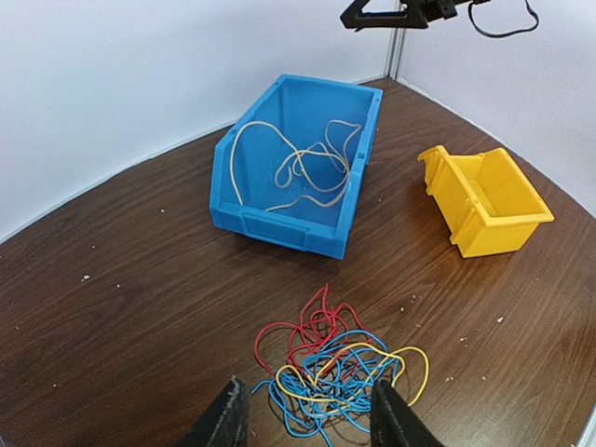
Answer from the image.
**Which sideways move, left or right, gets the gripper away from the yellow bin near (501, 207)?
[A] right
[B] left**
[B] left

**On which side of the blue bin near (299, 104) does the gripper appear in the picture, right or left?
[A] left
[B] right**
[B] right

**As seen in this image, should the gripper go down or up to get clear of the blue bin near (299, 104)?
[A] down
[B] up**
[A] down

